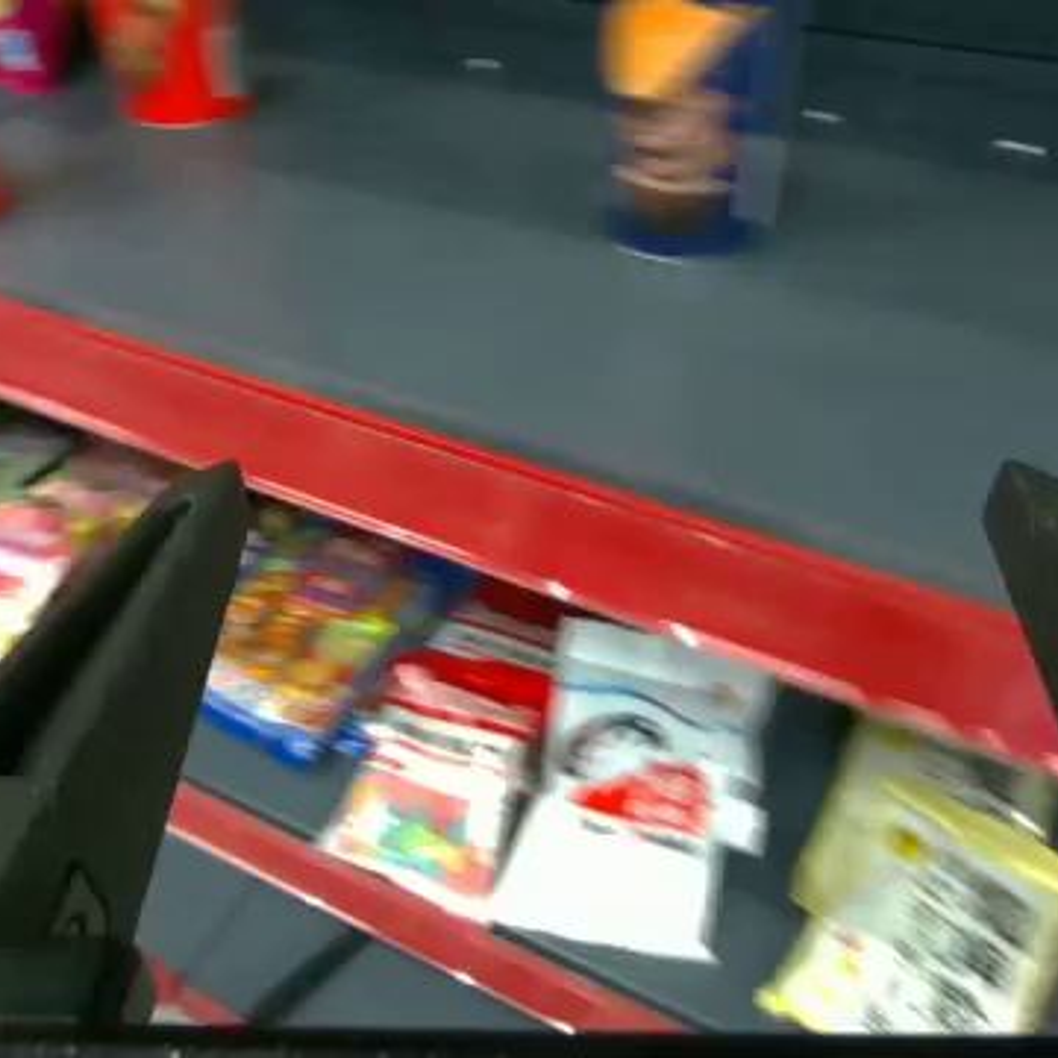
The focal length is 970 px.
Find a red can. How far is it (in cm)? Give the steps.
Pixel: (177, 74)
Edge pixels: (107, 63), (239, 63)
Size in pixels = 239 - 107 = 132 px
Actual size ≈ 6.8 cm
Distance from the camera = focal length · actual size / size in pixels = 970 · 6.8 / 132 = 50.0 cm
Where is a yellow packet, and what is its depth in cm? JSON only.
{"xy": [936, 956], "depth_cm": 60.1}
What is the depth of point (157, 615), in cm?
9.9
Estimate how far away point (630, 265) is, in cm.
41.2
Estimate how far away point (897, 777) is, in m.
0.679
